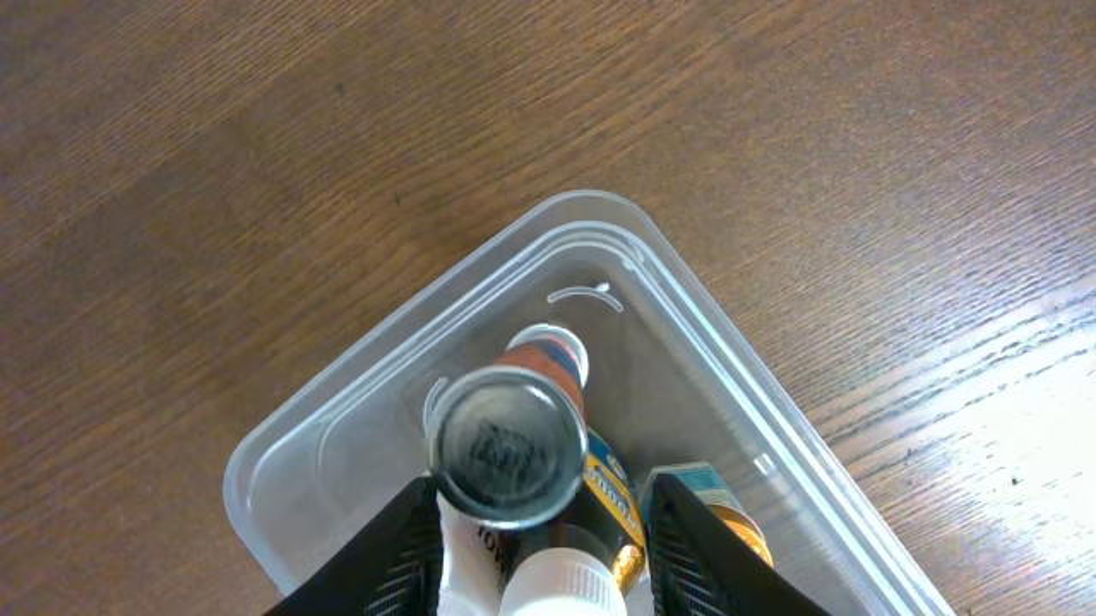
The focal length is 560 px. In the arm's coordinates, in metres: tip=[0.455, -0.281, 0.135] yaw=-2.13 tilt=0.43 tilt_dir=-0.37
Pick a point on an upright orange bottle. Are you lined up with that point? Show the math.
Upright orange bottle: pixel (507, 449)
Going straight down, the gripper lands at: (543, 505)
Gap right in the image: about -0.006 m
Gap up in the image: about 0.011 m
Image right, in the arm's axes = (cos(yaw), sin(yaw)) = (cos(-2.13), sin(-2.13)) = (-0.531, -0.848)
Image up, in the arm's axes = (-sin(yaw), cos(yaw)) = (0.848, -0.531)
Move = gap right * image right + gap up * image up = -0.006 * (-0.531, -0.848) + 0.011 * (0.848, -0.531) = (0.013, -0.001) m
Goal = tip + move = (0.455, -0.281) + (0.013, -0.001) = (0.468, -0.282) m
Length of the move = sqrt(0.013^2 + (-0.001)^2) = 0.013 m
Lined up (within 0.02 m)? 0.013 < 0.02, so yes
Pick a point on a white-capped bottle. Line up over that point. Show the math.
White-capped bottle: pixel (557, 589)
Going straight down, the gripper lands at: (543, 505)
Gap right in the image: about 0.001 m
Gap up in the image: about -0.028 m
Image right, in the arm's axes = (cos(yaw), sin(yaw)) = (cos(-2.13), sin(-2.13)) = (-0.531, -0.848)
Image up, in the arm's axes = (-sin(yaw), cos(yaw)) = (0.848, -0.531)
Move = gap right * image right + gap up * image up = 0.001 * (-0.531, -0.848) + (-0.028) * (0.848, -0.531) = (-0.024, 0.014) m
Goal = tip + move = (0.455, -0.281) + (-0.024, 0.014) = (0.431, -0.267) m
Length of the move = sqrt((-0.024)^2 + 0.014^2) = 0.028 m
Lined up already (within 0.02 m)? 0.028 >= 0.02, so no
